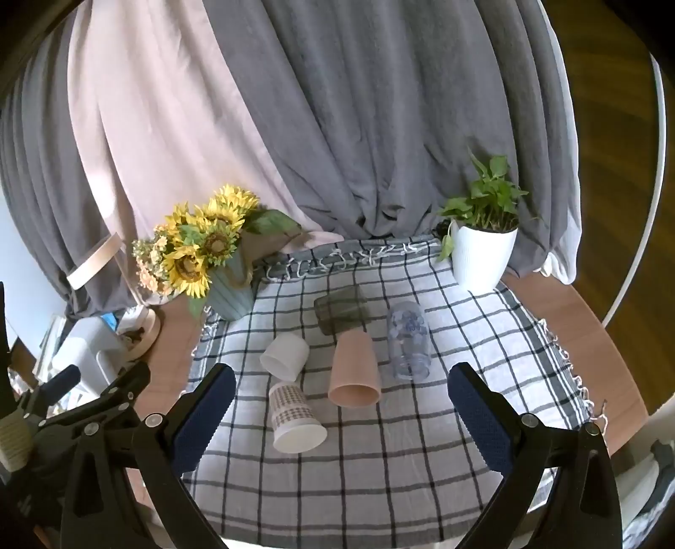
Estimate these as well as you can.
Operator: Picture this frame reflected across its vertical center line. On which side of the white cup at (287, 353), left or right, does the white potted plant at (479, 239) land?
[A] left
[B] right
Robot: [A] left
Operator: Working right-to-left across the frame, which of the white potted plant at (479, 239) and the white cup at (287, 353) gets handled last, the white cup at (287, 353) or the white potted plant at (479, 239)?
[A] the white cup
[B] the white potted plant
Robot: [A] the white cup
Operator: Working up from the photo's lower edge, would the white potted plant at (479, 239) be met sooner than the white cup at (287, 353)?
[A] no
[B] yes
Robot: [A] no
